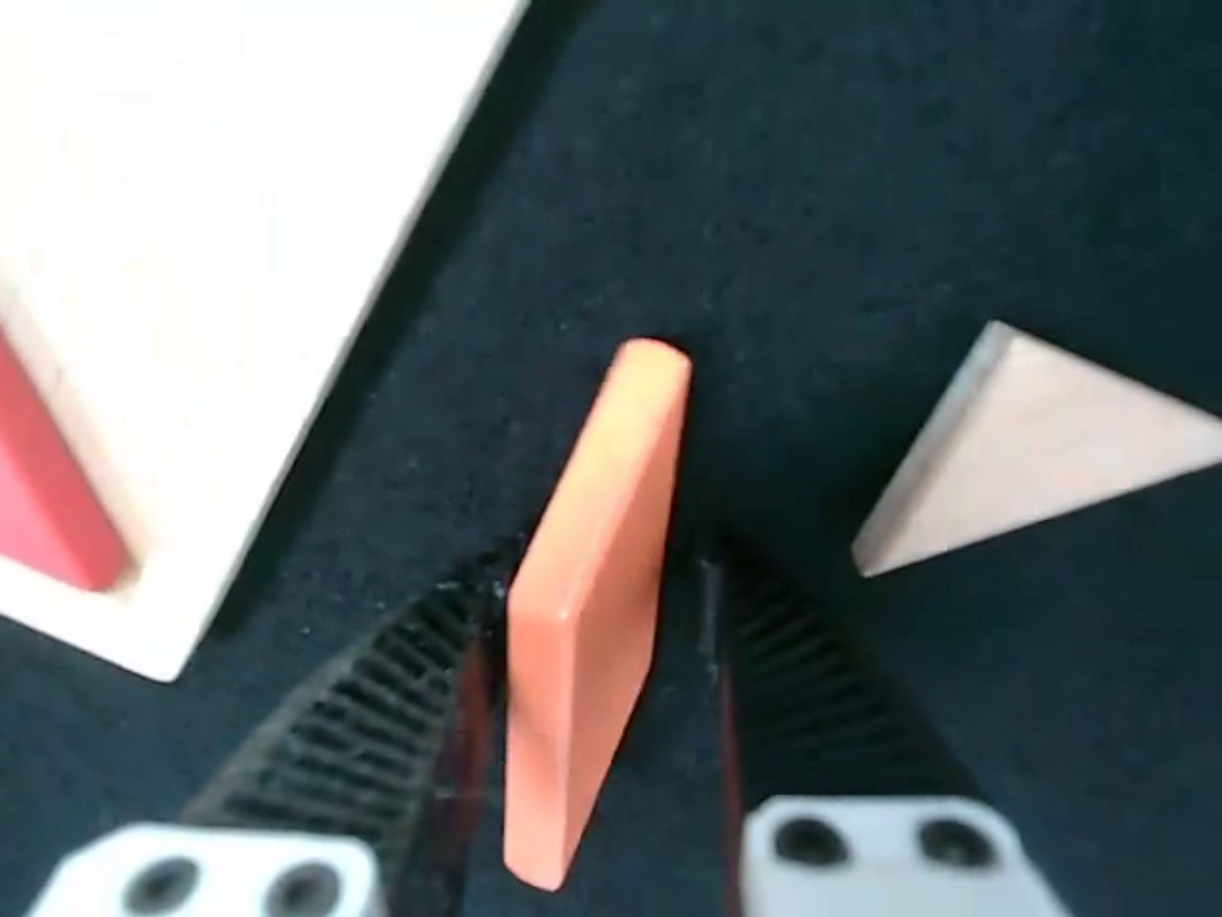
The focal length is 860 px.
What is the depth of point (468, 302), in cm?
10.5
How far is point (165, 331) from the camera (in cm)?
10.7
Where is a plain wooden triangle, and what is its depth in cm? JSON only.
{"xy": [1037, 434], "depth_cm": 10.4}
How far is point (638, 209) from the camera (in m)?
0.100
